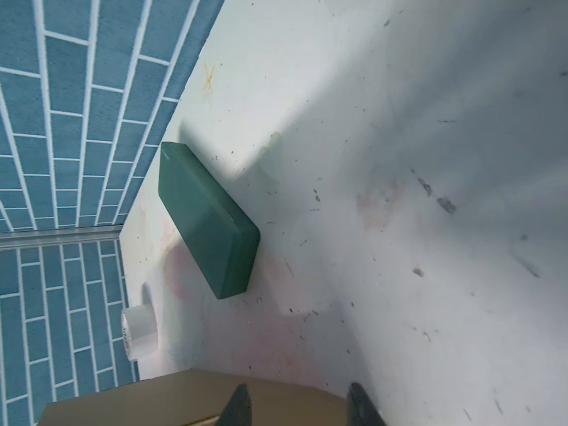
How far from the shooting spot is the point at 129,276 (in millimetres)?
725

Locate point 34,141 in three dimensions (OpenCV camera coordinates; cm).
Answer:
(-36.4, -9.6, 44.3)

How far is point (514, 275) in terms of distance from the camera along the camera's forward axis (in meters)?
0.106

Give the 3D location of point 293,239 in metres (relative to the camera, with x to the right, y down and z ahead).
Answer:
(0.008, 0.019, 0.210)

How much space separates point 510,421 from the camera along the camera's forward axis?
0.106 m

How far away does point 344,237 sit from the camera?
17.2 cm

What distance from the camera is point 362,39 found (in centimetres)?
16.0

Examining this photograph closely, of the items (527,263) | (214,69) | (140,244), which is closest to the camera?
(527,263)

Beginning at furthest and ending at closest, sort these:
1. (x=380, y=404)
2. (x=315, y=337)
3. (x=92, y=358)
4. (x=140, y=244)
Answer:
(x=92, y=358), (x=140, y=244), (x=315, y=337), (x=380, y=404)

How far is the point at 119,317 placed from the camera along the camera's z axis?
0.796 metres

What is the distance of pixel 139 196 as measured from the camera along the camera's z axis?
0.579 m

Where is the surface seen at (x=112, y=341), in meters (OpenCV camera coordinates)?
(-0.461, 0.327, 0.768)

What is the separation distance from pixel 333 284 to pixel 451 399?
0.266 ft

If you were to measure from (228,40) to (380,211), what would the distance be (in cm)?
21.6

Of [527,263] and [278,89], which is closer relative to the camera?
[527,263]

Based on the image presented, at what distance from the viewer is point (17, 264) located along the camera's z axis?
0.722 meters

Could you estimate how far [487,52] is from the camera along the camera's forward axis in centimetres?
11.4

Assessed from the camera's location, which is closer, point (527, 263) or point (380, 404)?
point (527, 263)

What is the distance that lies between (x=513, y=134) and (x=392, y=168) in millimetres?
50

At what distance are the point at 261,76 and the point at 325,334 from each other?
18.8cm

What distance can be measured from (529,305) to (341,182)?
104mm

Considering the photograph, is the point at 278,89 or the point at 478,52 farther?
the point at 278,89

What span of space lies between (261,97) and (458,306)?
19.3cm
